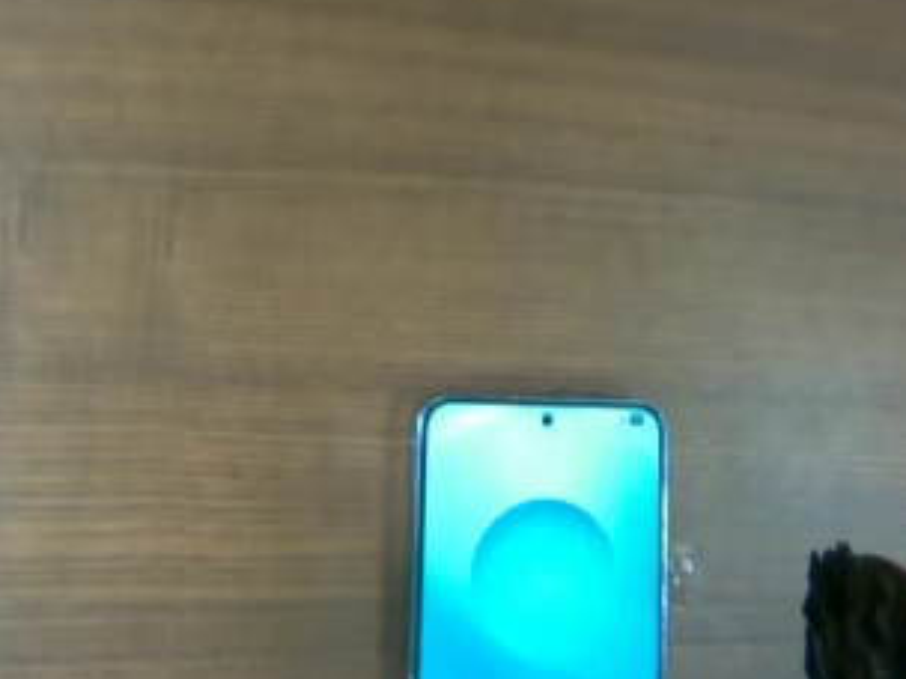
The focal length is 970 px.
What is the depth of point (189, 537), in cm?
23.9
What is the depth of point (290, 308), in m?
0.252
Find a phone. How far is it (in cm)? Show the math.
Pixel: (537, 638)
Opposite edges: (415, 594), (666, 594)
Size in the image = 666 − 415 = 251 px
Real size ≈ 6.9 cm
Distance from the camera = focal length × real size ÷ size in the image = 970 × 6.9 ÷ 251 = 26.7 cm
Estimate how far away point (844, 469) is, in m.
0.286
